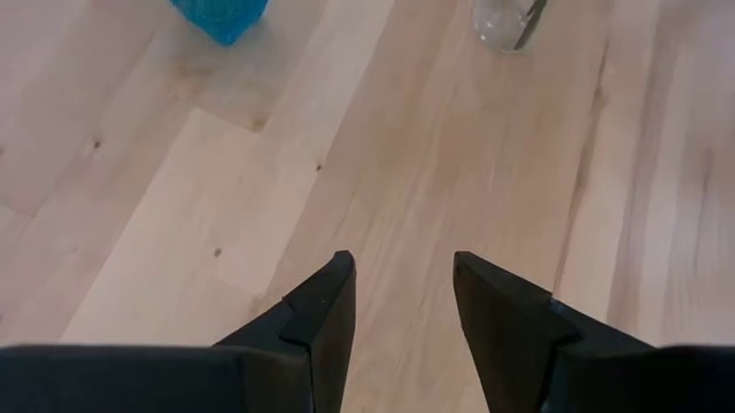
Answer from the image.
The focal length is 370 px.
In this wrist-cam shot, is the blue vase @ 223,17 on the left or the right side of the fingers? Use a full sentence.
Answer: To bring the tool in line with the blue vase @ 223,17, nudge it left.
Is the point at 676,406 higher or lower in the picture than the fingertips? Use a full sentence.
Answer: The point at 676,406 is lower in the picture.
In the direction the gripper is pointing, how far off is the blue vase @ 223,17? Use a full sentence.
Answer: In the gripper's forward direction, the gap from the tips to the blue vase @ 223,17 measures 16.6 cm.
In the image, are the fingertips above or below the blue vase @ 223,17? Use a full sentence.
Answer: The fingertips appear below the blue vase @ 223,17 in the image.
